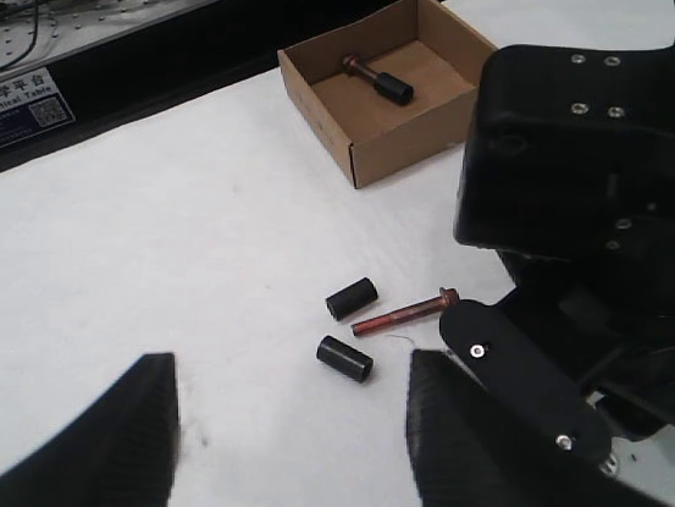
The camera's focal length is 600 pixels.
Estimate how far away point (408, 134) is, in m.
0.462
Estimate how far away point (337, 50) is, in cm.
56.1
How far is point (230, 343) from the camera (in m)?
0.418
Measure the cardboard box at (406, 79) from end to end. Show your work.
Physical size ≈ 16.0 cm
Opposite edges: (309, 124), (489, 41)
Size in pixels = √((489 - 309)² + (124 - 41)²) = 198 px
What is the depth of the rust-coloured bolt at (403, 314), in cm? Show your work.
Physical size ≈ 7.2 cm
Opposite edges: (354, 335), (457, 293)
Size in pixels = √((457 - 354)² + (335 - 293)²) = 111 px
Depth = focal length × physical size / size in pixels = 600 × 7.2 / 111 = 38.9 cm
